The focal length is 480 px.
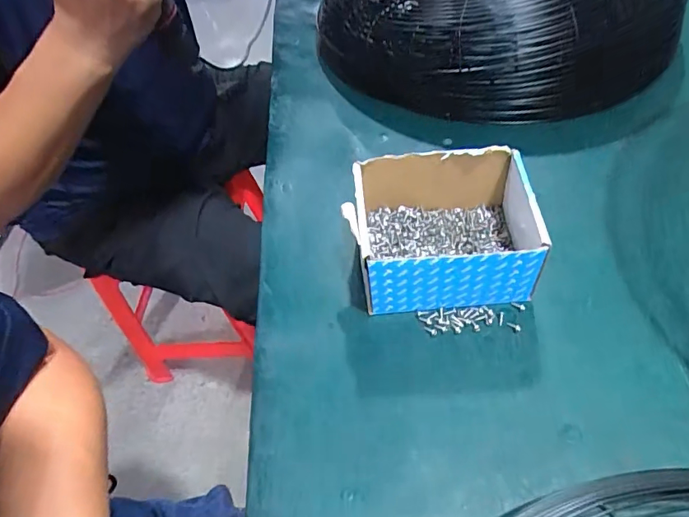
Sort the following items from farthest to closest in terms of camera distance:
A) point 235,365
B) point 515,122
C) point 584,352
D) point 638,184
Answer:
point 235,365 > point 515,122 > point 638,184 > point 584,352

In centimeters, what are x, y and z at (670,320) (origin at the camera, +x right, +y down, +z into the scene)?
(24.7, 4.7, 35.4)

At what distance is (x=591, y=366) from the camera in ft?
1.12

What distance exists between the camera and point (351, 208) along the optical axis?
1.206 ft

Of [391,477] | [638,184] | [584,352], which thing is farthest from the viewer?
[638,184]

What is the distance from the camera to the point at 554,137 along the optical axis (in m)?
0.49

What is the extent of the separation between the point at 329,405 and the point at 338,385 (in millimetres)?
15

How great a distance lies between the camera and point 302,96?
0.57 meters

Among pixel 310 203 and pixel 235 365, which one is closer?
pixel 310 203

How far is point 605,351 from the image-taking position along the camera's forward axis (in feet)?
1.14

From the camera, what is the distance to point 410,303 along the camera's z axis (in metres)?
0.37

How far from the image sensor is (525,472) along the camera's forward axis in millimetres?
302

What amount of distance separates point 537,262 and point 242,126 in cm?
74.0

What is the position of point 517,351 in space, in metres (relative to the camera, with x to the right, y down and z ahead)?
(0.129, 0.070, 0.353)

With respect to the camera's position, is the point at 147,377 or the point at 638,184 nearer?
the point at 638,184

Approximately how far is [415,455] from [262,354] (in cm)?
13.7

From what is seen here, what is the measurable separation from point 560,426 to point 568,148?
29.1 cm

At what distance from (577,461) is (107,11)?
499 millimetres

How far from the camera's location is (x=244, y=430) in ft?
3.62

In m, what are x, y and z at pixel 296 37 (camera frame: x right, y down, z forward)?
(-0.064, -0.298, 0.658)

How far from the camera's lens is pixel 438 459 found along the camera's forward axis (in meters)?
0.31

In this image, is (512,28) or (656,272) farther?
(512,28)

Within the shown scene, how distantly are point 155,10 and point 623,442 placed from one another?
507 mm
